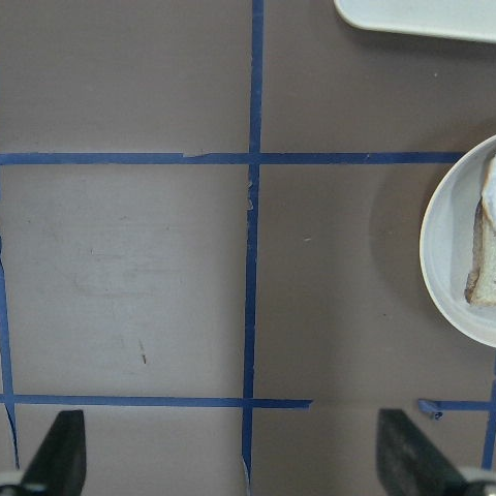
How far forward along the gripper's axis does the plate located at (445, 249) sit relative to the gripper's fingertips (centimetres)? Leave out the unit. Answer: 27.9
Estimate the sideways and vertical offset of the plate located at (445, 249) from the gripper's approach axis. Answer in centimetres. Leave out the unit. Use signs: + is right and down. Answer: [+21.7, -2.7]
